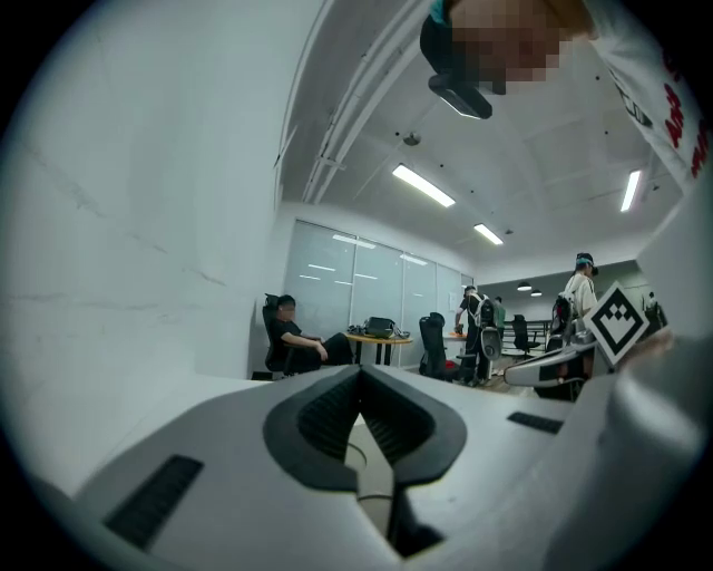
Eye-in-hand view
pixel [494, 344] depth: 1.93 m
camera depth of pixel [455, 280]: 3.96 m
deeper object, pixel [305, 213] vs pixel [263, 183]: Pixel [305, 213]
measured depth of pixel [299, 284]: 2.27 m
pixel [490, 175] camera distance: 2.35 m
